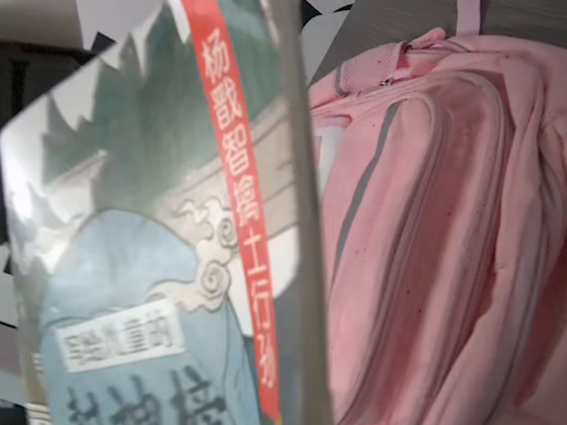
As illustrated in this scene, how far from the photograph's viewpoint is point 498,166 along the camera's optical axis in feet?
0.728

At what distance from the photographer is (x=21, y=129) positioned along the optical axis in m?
0.134

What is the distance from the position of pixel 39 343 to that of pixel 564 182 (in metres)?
0.223

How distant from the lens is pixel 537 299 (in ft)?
0.652

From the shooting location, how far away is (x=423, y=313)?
23.1 centimetres

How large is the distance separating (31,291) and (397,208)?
0.604 feet

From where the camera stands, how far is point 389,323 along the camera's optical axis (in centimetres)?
24.0

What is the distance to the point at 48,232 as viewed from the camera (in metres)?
0.132

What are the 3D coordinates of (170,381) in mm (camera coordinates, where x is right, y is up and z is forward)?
(-27, -38, 109)

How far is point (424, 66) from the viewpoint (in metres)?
0.344

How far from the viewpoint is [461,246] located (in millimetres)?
219

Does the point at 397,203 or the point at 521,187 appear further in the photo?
the point at 397,203

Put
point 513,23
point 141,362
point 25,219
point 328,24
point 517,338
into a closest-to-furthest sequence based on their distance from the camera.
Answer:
1. point 141,362
2. point 25,219
3. point 517,338
4. point 513,23
5. point 328,24

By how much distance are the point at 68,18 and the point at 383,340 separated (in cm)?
20.8

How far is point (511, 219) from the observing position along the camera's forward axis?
8.34 inches

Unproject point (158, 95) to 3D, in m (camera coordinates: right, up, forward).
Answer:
(-0.027, 0.024, 0.098)

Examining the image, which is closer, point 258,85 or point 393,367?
point 258,85

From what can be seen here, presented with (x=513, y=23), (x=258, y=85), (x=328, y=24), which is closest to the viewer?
(x=258, y=85)

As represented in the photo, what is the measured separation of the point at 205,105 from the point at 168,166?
0.019m

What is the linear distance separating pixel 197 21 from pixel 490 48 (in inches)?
11.07

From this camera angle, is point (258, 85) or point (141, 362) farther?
point (141, 362)

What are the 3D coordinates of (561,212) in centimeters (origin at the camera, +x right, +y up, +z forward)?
(12.6, 0.0, 20.4)

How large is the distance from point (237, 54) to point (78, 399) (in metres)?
0.107
